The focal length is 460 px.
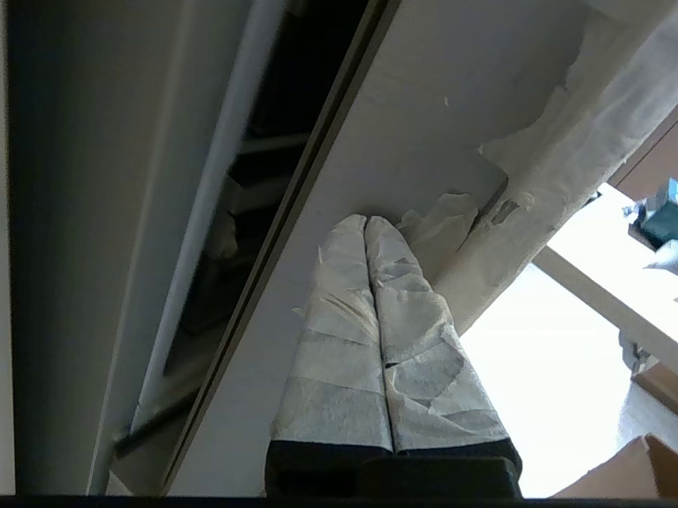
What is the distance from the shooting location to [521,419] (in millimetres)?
1689

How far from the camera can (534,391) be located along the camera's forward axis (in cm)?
183.3

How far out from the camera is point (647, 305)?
63.9 centimetres

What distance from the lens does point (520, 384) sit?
6.035 ft

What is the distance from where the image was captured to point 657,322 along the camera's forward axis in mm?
616

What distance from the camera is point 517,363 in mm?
1963
